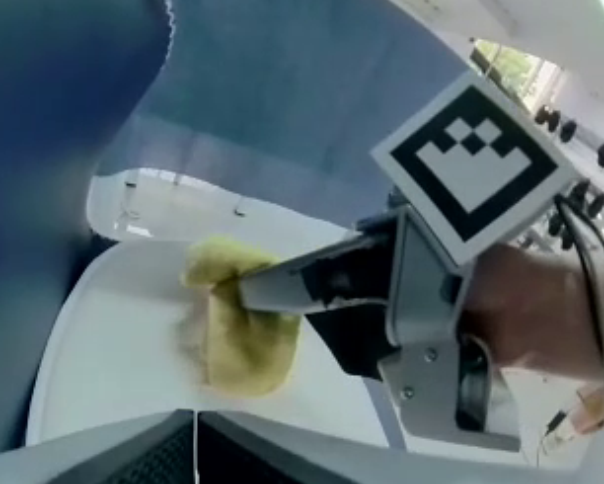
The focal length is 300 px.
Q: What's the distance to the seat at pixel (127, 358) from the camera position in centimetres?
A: 18.7
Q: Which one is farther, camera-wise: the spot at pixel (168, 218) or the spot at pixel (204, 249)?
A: spot at pixel (168, 218)
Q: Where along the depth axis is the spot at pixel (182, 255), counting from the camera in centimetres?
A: 30.8
